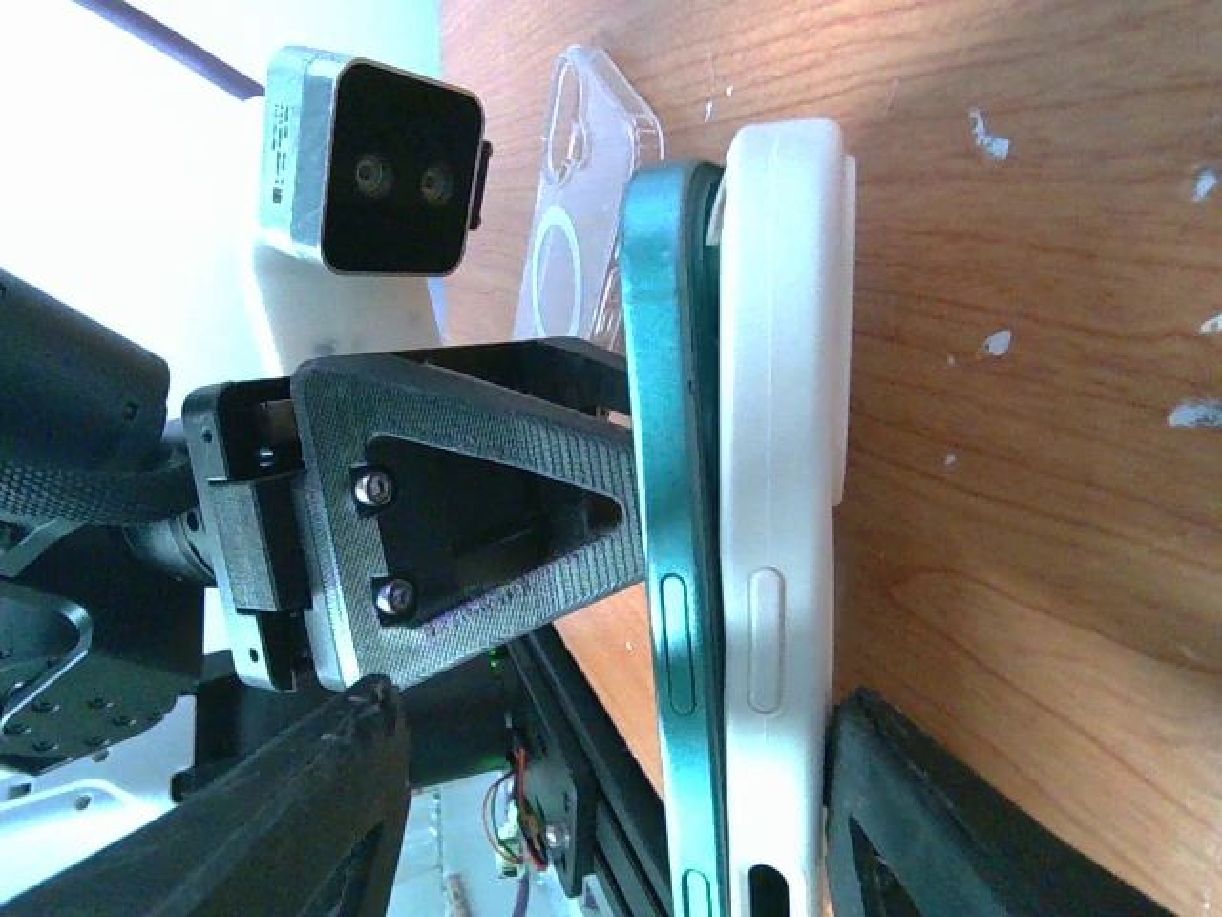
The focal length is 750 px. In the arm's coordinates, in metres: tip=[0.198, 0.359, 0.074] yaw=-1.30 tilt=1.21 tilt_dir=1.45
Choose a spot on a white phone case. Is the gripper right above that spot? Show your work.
White phone case: pixel (791, 176)
Spot straight below the gripper: (1004, 636)
Offset right in the picture ≈ 0.018 m, ignoring height (the point only appears left of the landing spot because of the viewpoint)
Offset up in the picture ≈ 0.062 m
Picture right, in the arm's axes = (cos(yaw), sin(yaw)) = (cos(-1.30), sin(-1.30)) = (0.267, -0.964)
Picture up, in the arm's axes = (-sin(yaw), cos(yaw)) = (0.964, 0.267)
Move = offset right · picture right + offset up · picture up = 0.018 · (0.267, -0.964) + 0.062 · (0.964, 0.267) = (0.065, -0.001) m
Goal = tip + move = (0.198, 0.359) + (0.065, -0.001) = (0.263, 0.358) m
Length of the move = √(0.065² + (-0.001)²) = 0.065 m
Lined up (within 0.02 m)? 0.065 ≥ 0.02, so no
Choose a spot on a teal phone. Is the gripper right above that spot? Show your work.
Teal phone: pixel (669, 266)
Spot straight below the gripper: (1004, 636)
Offset right in the picture ≈ 0.009 m, ignoring height (the point only appears left of the landing spot because of the viewpoint)
Offset up in the picture ≈ 0.055 m
Picture right, in the arm's axes = (cos(yaw), sin(yaw)) = (cos(-1.30), sin(-1.30)) = (0.267, -0.964)
Picture up, in the arm's axes = (-sin(yaw), cos(yaw)) = (0.964, 0.267)
Move = offset right · picture right + offset up · picture up = 0.009 · (0.267, -0.964) + 0.055 · (0.964, 0.267) = (0.055, 0.006) m
Goal = tip + move = (0.198, 0.359) + (0.055, 0.006) = (0.253, 0.365) m
Length of the move = √(0.055² + 0.006²) = 0.055 m
Lined up (within 0.02 m)? 0.055 ≥ 0.02, so no
